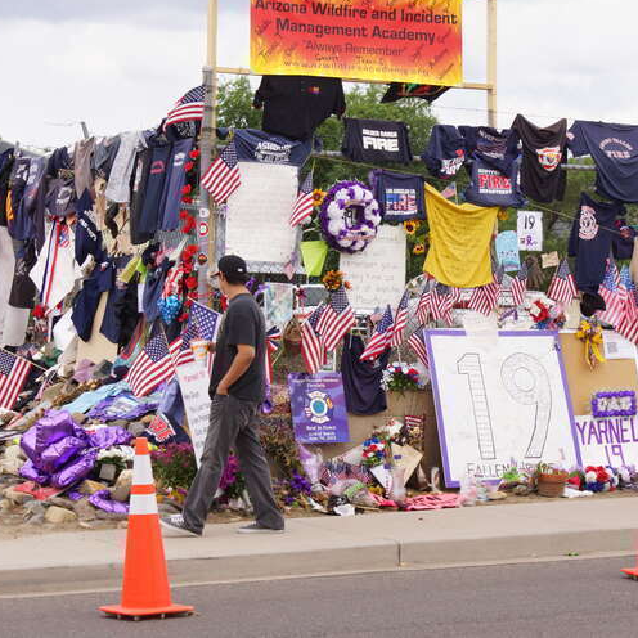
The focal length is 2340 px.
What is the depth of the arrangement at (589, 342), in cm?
1800.0
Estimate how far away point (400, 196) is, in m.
16.865
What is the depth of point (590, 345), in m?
17.950
